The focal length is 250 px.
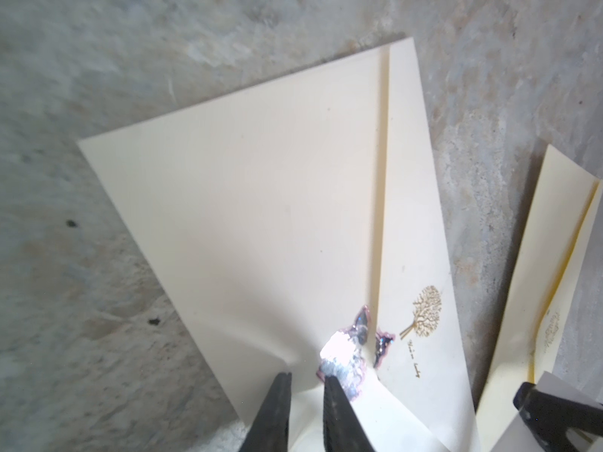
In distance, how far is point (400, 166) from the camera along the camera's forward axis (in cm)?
10.5

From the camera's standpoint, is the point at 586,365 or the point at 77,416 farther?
the point at 586,365

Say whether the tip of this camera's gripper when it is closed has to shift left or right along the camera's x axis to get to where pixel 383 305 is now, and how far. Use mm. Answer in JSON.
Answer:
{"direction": "right", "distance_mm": 35}

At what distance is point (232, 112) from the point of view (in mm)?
76

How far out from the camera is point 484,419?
159mm

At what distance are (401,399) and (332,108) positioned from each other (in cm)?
13.2

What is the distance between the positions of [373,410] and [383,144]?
0.114 m

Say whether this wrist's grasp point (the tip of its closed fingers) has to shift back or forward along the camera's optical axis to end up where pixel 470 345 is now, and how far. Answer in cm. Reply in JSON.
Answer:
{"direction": "forward", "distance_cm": 5.6}

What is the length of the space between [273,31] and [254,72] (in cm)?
1.3

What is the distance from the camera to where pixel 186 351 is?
7.9 centimetres

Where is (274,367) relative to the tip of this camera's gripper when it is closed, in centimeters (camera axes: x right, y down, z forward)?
(-1.1, -0.7, 0.1)

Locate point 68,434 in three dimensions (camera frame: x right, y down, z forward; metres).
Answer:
(-0.065, 0.054, 0.068)

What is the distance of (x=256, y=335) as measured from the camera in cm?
8.7

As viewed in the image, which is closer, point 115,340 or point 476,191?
point 115,340

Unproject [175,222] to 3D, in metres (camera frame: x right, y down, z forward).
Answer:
(-0.036, -0.001, 0.073)

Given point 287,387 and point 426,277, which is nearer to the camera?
point 287,387

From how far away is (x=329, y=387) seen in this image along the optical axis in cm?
8.4

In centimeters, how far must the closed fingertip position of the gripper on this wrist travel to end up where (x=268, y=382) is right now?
1.3

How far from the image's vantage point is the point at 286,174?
0.280 feet

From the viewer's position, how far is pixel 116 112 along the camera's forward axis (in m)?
0.065

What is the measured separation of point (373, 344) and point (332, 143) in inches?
3.27

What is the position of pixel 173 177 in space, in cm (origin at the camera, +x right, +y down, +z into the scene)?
(-3.5, -1.2, 7.2)

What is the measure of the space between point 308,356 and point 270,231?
0.163 ft

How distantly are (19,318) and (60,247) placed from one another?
19mm

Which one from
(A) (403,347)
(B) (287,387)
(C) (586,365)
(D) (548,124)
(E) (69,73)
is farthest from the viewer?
(C) (586,365)

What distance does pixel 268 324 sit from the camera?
8.9 cm

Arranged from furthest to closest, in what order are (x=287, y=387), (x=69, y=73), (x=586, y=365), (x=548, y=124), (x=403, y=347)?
1. (x=586, y=365)
2. (x=548, y=124)
3. (x=403, y=347)
4. (x=287, y=387)
5. (x=69, y=73)
